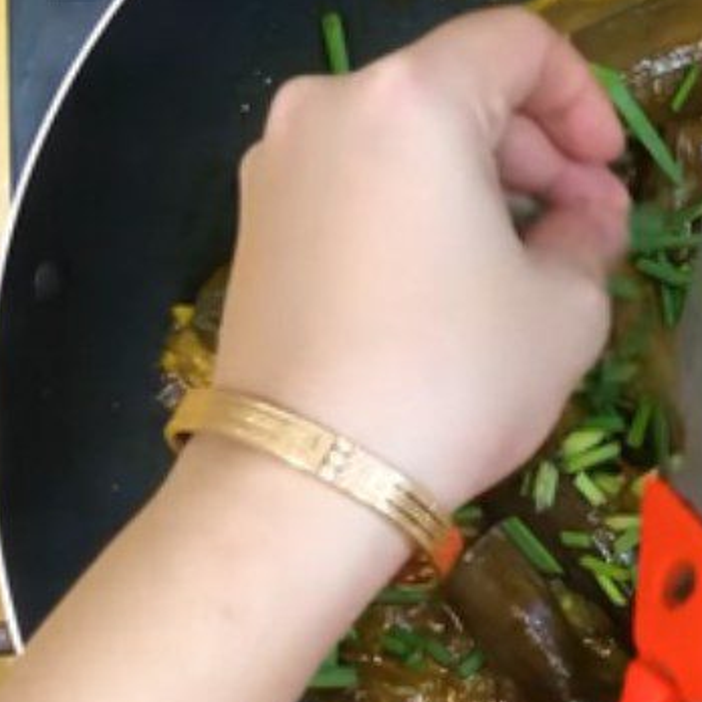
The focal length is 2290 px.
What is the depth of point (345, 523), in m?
0.464
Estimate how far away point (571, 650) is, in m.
0.640
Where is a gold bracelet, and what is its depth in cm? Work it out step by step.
Pixel: (321, 462)
Edge pixels: (186, 394), (460, 535)
Size in pixels = √((460 − 186)² + (535 − 394)²) = 308 px
Actual size ≈ 6.3 cm
Depth = focal length × actual size / size in pixels = 2290 × 6.3 / 308 = 46.8 cm
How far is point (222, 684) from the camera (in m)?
0.451
